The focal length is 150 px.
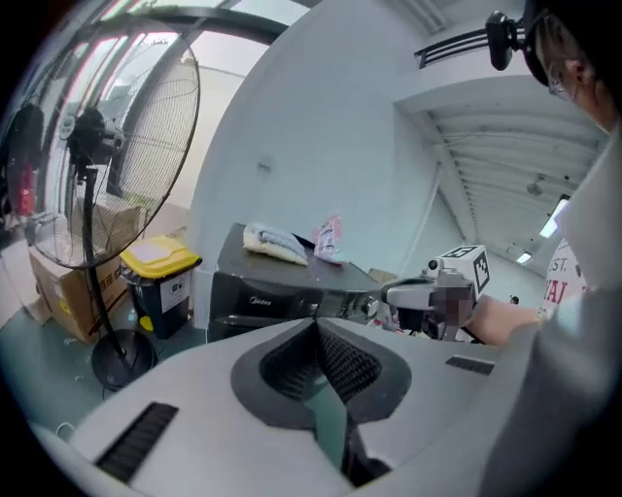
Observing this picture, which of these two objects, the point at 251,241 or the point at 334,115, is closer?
the point at 251,241

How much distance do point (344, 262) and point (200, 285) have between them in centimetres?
84.3

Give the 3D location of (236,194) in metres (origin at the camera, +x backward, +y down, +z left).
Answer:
(-0.826, -0.327, 0.473)

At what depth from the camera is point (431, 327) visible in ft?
0.569

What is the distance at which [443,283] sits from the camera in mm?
169

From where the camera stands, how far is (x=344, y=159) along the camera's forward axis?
1.029m

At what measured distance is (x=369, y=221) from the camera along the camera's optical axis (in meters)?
1.340

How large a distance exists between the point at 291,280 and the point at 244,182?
0.778 metres

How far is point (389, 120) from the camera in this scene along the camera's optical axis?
1.038 metres

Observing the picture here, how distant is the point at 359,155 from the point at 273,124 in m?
0.698

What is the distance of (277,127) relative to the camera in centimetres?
77.5

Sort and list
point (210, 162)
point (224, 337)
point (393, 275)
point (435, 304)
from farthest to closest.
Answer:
point (393, 275)
point (210, 162)
point (224, 337)
point (435, 304)

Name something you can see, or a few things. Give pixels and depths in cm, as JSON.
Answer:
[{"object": "machine", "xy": [254, 289], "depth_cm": 28.7}]

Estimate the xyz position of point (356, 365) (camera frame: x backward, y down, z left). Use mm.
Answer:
(-66, 65, -24)

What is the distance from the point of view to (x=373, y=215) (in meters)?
1.332

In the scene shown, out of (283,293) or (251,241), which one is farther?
(251,241)

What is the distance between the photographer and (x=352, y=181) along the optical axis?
111.8 cm

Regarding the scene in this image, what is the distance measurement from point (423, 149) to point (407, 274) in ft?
5.945
